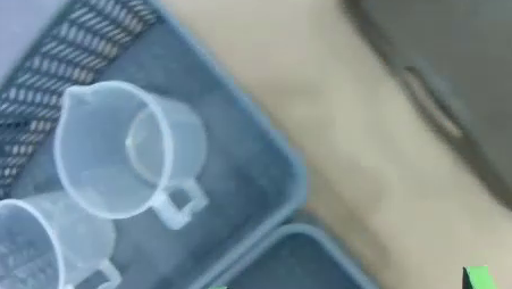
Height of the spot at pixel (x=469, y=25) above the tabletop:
0cm
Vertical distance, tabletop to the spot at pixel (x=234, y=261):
13cm
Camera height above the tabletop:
38cm
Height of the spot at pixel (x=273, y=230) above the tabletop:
13cm
